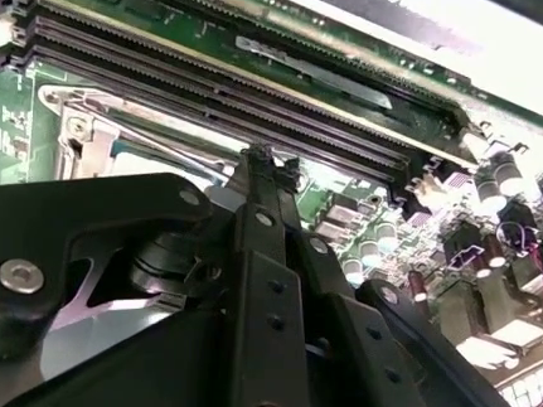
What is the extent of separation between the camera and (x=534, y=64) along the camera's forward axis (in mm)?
80

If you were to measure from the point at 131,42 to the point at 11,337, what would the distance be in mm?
114

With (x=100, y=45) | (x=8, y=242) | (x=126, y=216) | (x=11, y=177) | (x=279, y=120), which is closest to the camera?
(x=8, y=242)

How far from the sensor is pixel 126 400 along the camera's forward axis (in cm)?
6.2

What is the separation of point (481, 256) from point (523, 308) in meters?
0.026

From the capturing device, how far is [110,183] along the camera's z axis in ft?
0.326

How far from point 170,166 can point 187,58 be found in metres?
0.044

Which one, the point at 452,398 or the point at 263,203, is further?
the point at 263,203

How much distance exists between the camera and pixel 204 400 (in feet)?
0.227

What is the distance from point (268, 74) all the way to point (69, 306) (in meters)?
0.075

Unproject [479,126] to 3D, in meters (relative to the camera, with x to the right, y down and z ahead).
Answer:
(0.068, -0.025, 0.171)

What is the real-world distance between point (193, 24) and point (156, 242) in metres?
0.065

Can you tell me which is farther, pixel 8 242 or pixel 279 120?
pixel 279 120

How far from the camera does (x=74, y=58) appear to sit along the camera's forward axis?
0.510ft

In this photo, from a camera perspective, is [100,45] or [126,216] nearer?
[126,216]

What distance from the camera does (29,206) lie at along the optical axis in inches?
3.23

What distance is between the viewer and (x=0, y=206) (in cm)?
7.8

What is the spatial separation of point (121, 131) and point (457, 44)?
0.126m

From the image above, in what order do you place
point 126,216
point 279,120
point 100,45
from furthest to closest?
point 279,120, point 100,45, point 126,216

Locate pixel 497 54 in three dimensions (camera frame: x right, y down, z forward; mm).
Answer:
(34, -22, 79)

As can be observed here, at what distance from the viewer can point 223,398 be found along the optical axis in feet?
0.211

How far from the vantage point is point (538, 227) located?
0.664 feet

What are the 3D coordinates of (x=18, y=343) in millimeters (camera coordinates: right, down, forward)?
(-36, 20, 67)
